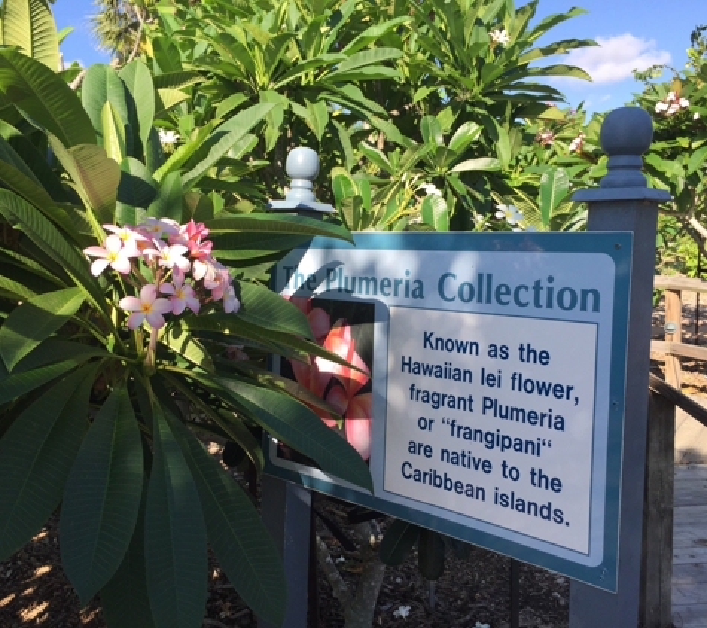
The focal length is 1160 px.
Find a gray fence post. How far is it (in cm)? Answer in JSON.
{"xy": [637, 219], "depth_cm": 149.8}
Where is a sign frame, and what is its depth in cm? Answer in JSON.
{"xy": [610, 390], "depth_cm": 150.1}
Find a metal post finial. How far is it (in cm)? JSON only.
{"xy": [624, 159], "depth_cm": 153.6}
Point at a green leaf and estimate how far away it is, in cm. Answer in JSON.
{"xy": [101, 497], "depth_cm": 151.2}
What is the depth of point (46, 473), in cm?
154.4
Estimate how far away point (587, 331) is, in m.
1.526
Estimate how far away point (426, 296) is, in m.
1.732
